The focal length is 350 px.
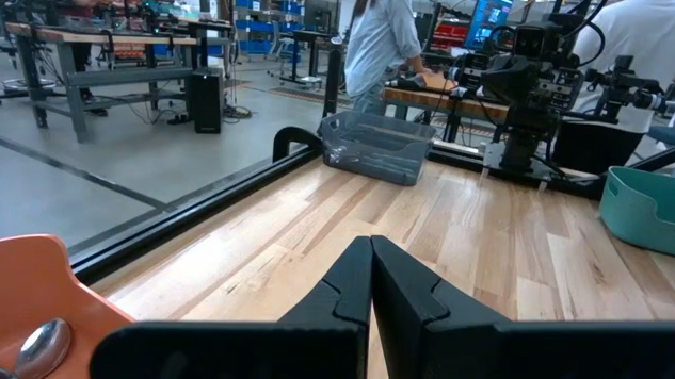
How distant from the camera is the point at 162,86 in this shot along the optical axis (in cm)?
432.0

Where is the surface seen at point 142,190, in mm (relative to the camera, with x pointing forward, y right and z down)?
(2291, -1293, 4)

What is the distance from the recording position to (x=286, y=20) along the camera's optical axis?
18.421ft

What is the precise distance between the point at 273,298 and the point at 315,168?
34.1cm

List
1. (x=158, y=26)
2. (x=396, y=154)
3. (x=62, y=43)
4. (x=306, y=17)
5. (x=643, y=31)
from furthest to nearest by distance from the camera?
1. (x=306, y=17)
2. (x=158, y=26)
3. (x=62, y=43)
4. (x=643, y=31)
5. (x=396, y=154)

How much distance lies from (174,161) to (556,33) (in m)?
2.819

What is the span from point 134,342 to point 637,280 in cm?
54.2

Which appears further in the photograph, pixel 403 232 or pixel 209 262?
pixel 403 232

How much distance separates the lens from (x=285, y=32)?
574.0 centimetres

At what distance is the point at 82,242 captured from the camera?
68.47 inches

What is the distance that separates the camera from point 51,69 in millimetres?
3099

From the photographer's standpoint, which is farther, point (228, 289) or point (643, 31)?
point (643, 31)

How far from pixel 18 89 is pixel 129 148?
176.1cm

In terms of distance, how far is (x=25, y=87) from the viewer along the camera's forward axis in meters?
3.546

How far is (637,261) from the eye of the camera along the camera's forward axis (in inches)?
17.65

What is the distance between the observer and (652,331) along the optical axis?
35 millimetres

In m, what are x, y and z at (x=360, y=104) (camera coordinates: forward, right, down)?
(1.787, 0.121, -0.437)

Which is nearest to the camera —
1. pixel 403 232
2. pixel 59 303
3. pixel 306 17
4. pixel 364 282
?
pixel 364 282

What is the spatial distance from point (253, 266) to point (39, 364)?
17.4 cm

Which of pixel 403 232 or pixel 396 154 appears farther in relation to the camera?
pixel 396 154

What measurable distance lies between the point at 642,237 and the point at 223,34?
195.45 inches

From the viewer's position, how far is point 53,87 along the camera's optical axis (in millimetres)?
3410

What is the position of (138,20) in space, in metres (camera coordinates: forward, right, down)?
(3.627, -2.092, -1.773)
